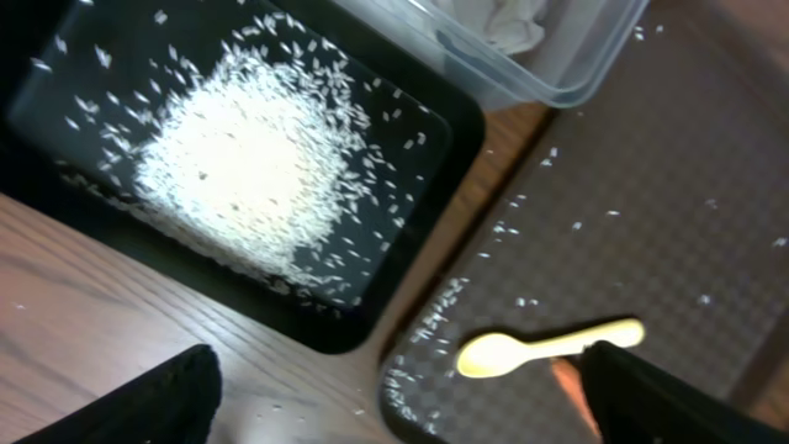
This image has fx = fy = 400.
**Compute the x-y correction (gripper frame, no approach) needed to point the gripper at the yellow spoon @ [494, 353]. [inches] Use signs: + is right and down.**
(+3.0, +6.0)

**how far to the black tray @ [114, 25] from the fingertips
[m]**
0.280

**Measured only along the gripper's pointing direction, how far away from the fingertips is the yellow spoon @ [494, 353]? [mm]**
161

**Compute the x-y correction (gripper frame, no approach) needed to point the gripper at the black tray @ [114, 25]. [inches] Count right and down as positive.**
(-6.9, -2.9)

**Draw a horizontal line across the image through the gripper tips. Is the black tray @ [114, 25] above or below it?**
above

